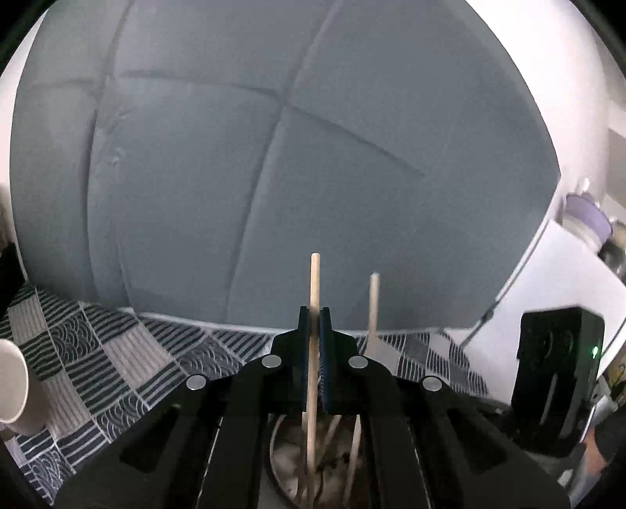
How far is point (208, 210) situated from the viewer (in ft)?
0.769

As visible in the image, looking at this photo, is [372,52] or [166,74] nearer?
[166,74]

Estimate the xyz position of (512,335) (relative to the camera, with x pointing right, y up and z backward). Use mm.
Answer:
(714, -286, -599)

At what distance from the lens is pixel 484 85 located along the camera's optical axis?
22.0cm

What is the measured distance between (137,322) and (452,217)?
51.2 centimetres

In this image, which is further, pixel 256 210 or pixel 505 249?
pixel 505 249

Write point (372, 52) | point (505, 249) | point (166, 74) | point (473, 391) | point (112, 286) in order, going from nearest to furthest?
1. point (166, 74)
2. point (372, 52)
3. point (112, 286)
4. point (473, 391)
5. point (505, 249)

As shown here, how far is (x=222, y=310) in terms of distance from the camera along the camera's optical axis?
323mm

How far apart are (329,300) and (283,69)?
313 millimetres

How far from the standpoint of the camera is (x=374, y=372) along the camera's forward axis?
0.240 feet

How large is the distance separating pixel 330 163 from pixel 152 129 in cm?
18.7

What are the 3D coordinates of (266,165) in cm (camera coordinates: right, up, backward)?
(-4.5, 8.9, -22.5)

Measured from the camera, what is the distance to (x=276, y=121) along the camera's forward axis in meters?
0.202

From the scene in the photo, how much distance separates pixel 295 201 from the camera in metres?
0.257

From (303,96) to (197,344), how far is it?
1.098ft

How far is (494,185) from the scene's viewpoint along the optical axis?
13.18 inches

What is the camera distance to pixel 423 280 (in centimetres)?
41.3

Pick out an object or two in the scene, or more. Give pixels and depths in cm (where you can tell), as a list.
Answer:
- round holder (275,443)
- upright wooden chopstick (315,274): 13.5 cm
- grey padded wall (274,176): 23.4 cm
